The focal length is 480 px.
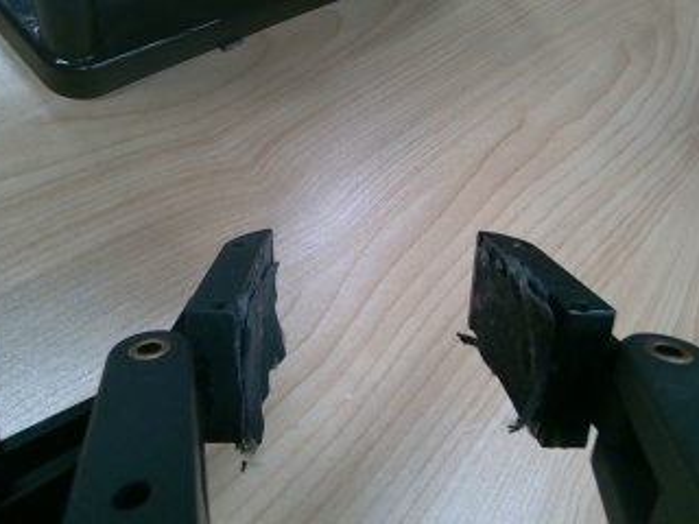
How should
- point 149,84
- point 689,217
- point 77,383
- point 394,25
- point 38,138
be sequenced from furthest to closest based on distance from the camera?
point 689,217
point 394,25
point 149,84
point 38,138
point 77,383

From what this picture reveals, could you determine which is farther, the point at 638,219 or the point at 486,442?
the point at 638,219

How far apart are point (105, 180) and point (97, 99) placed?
0.107 ft

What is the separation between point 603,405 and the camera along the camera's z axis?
0.08 meters

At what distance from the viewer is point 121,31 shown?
15.8 cm

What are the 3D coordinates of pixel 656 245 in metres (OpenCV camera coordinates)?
(0.151, -0.008, 0.240)

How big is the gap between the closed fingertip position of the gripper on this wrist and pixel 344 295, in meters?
0.05

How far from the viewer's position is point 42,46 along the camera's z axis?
0.14m

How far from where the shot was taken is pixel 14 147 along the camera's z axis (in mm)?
141

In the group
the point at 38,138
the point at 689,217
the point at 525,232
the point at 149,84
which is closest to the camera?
the point at 38,138

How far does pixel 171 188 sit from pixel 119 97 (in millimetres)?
40

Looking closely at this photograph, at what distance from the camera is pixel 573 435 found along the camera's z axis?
8.1 cm

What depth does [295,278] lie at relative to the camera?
15.9 cm

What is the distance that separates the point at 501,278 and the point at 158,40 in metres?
0.14

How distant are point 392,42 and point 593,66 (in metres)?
0.14

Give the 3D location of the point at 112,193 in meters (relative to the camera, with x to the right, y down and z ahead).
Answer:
(-0.075, -0.022, 0.147)

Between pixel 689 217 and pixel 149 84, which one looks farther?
pixel 689 217

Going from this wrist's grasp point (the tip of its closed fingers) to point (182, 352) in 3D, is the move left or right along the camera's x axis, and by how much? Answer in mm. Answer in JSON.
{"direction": "left", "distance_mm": 29}

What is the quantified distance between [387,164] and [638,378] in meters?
0.14

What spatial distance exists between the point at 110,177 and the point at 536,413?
13.8cm

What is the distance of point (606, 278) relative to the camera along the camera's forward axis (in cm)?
21.6

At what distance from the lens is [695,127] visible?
0.30 meters

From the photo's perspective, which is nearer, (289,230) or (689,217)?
(289,230)

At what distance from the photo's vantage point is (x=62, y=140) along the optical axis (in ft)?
0.48

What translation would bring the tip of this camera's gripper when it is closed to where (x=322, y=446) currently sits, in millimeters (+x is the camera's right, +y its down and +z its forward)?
(-13, 53, 28)

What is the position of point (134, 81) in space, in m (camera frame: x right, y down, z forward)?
(-0.077, -0.064, 0.165)

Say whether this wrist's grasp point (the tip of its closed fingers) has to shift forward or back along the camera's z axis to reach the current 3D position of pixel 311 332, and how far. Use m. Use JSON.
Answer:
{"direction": "forward", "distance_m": 0.041}
